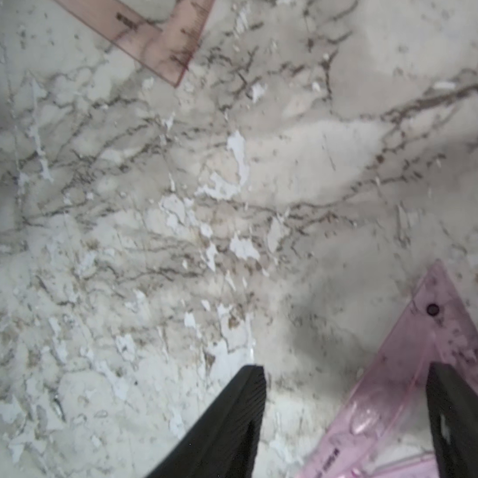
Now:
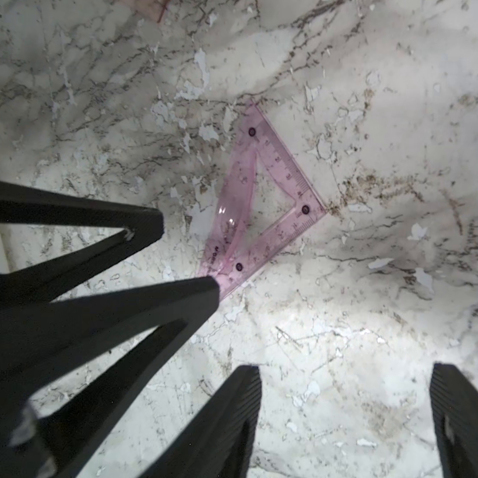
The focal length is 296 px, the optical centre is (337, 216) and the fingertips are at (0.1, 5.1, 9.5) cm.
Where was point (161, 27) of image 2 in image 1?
[179, 93]
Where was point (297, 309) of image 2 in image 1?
out of view
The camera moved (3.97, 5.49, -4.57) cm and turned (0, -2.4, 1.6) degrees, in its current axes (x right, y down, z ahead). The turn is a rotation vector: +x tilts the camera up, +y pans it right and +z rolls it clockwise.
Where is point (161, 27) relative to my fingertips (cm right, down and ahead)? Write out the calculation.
Same point in image 1: (179, 93)
Lens distortion: small, but non-square pixels can throw off triangulation
Estimated depth ≈ 16.4 cm
Right of the camera ≈ -9.8 cm
Down from the camera ≈ -9.8 cm
Offset = (right, down, depth) - fingertips = (-9.8, -9.8, 16.4) - (0.1, 5.1, 9.5) = (-9.9, -14.9, 6.9) cm
If I closed now, would that point be between the fingertips? no
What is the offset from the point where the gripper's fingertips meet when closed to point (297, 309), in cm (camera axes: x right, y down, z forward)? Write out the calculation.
Same point in image 1: out of view, so can't triangulate
Estimated depth ≈ 15.3 cm
Right of the camera ≈ -2.1 cm
Down from the camera ≈ 4.5 cm
Offset = (right, down, depth) - fingertips = (-2.1, 4.5, 15.3) - (0.1, 5.1, 9.5) = (-2.2, -0.6, 5.8) cm
If I closed now, would that point be between the fingertips? no
